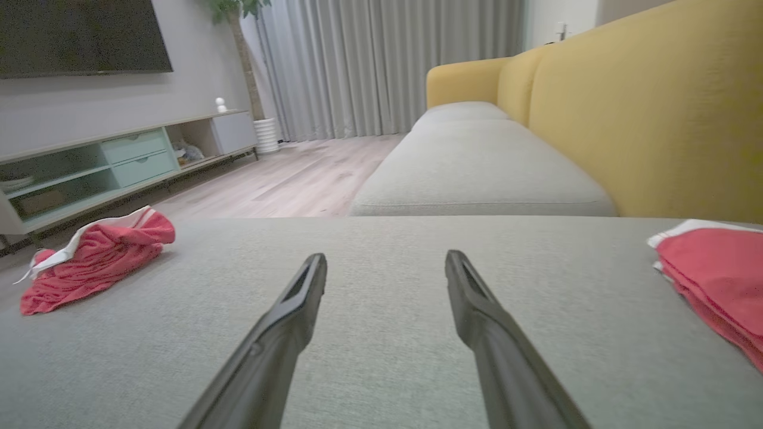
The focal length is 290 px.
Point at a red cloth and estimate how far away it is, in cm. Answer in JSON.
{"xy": [117, 249], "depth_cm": 36.9}
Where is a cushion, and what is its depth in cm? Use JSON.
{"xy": [467, 167], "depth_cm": 69.5}
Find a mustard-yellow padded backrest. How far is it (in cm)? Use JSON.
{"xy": [647, 103], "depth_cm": 50.4}
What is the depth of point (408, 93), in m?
3.404
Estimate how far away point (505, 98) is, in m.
1.951
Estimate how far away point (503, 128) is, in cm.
116.2
